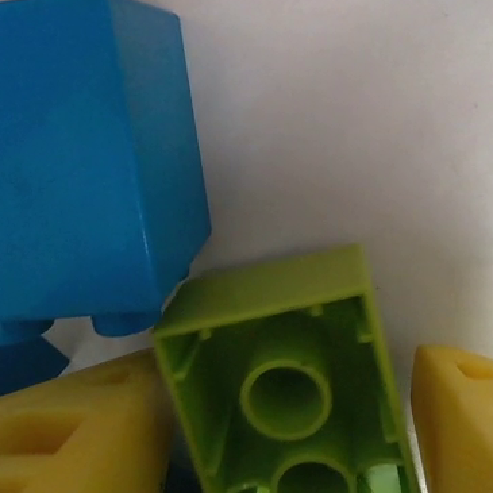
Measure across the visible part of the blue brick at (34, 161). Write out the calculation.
Actual span ~ 3.8 cm
Edge pixels: (10, 2), (59, 318)
Span in pixels = sqrt((59 - 10)**2 + (318 - 2)**2) = 320 px
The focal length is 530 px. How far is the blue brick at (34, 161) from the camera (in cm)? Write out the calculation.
Distance = focal length * actual span / span in pixels = 530 * 3.8 / 320 = 6.3 cm
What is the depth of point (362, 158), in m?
0.090
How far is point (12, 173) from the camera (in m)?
0.062
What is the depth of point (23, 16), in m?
0.058
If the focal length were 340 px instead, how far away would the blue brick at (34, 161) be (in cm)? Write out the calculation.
Distance = focal length * actual span / span in pixels = 340 * 3.8 / 320 = 4.0 cm
